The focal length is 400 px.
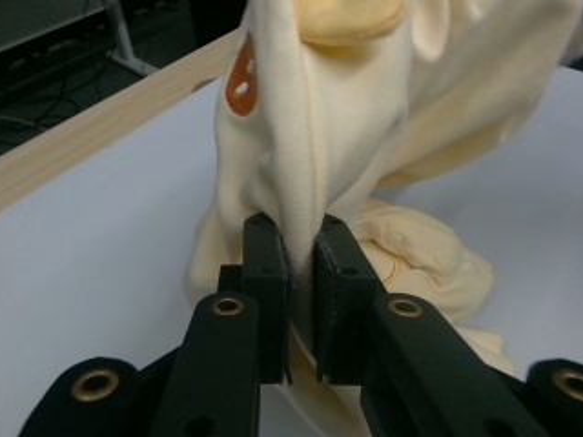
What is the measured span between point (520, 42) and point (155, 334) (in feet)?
0.765

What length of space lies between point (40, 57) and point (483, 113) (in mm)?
2115

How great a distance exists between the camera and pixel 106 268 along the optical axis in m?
0.268

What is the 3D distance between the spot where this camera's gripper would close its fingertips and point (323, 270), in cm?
2.8

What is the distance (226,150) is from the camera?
11.2 centimetres

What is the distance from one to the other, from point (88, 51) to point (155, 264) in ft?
6.283

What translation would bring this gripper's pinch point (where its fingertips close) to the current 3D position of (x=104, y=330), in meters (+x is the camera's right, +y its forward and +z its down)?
(-0.117, 0.126, 0.063)

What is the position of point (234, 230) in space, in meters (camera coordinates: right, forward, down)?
(-0.017, 0.118, 0.004)

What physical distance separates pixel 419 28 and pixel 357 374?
4.16 inches

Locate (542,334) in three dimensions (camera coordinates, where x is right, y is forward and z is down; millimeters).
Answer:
(153, 256, 71)

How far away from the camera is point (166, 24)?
1955 mm

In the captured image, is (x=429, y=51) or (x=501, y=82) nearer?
(x=429, y=51)

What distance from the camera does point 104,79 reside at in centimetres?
164.1

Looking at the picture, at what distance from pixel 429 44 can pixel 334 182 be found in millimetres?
64

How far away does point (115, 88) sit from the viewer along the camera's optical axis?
1.600 metres

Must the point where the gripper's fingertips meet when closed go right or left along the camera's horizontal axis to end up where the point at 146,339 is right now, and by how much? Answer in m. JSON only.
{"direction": "left", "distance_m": 0.089}

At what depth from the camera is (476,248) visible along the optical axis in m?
0.295

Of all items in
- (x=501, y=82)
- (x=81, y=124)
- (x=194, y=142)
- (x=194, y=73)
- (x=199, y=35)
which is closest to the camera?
(x=501, y=82)

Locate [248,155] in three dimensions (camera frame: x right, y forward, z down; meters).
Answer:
(-0.012, 0.106, -0.017)

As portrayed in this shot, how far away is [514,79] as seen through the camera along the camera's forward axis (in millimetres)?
158

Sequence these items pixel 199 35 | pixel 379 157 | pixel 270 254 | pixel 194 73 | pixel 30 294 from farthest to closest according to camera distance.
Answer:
pixel 199 35 > pixel 194 73 > pixel 30 294 > pixel 379 157 > pixel 270 254

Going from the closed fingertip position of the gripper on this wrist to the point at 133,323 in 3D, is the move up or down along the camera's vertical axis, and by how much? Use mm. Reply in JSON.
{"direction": "down", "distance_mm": 59}

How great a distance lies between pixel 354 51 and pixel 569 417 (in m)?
0.084

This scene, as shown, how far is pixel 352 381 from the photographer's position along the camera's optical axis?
83 mm

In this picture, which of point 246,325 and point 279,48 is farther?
point 279,48

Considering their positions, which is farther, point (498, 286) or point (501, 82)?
point (498, 286)

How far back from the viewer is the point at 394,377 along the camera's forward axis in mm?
62
